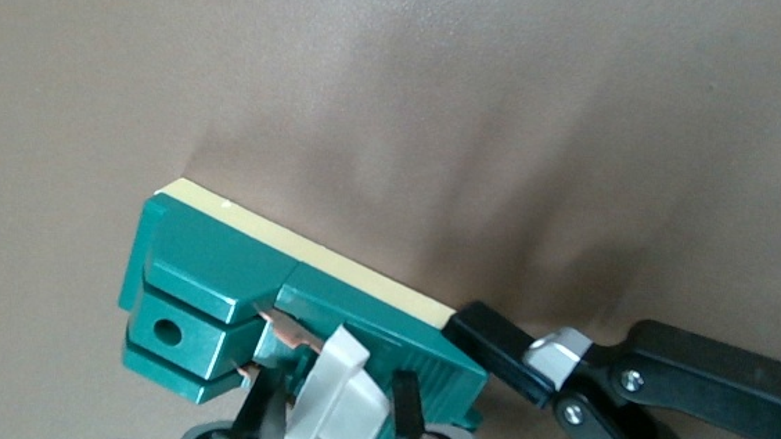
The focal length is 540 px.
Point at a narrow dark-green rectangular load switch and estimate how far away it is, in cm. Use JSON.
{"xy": [226, 294], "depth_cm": 14.5}
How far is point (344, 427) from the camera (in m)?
0.157
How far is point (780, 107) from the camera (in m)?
0.145
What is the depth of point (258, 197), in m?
0.184
